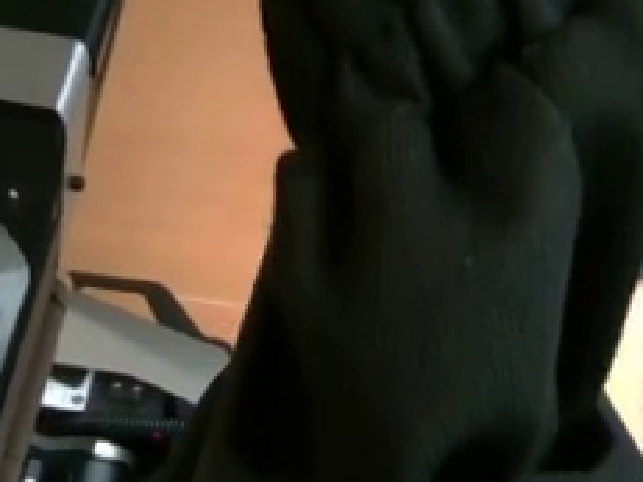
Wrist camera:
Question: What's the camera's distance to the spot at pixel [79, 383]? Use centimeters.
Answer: I'd say 114.7 cm.

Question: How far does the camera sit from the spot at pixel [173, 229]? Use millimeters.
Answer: The spot at pixel [173, 229] sits about 1470 mm away.

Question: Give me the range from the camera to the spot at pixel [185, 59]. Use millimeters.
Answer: Estimated at 1604 mm.

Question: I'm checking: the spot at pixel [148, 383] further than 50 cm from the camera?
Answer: yes

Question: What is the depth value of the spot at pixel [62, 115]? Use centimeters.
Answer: I'd estimate 51.3 cm.

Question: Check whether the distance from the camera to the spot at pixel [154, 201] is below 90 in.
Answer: yes

